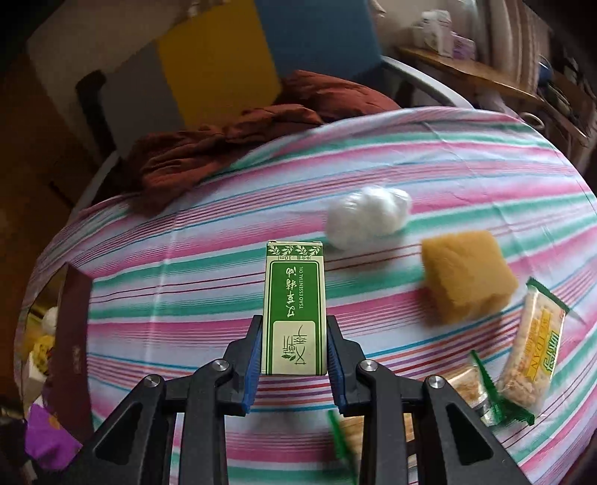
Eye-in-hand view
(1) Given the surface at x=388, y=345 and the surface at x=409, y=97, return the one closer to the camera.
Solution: the surface at x=388, y=345
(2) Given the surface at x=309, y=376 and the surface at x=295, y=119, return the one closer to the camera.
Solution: the surface at x=309, y=376
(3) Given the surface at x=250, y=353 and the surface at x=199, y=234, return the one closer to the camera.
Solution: the surface at x=250, y=353
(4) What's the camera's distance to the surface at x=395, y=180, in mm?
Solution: ~209mm
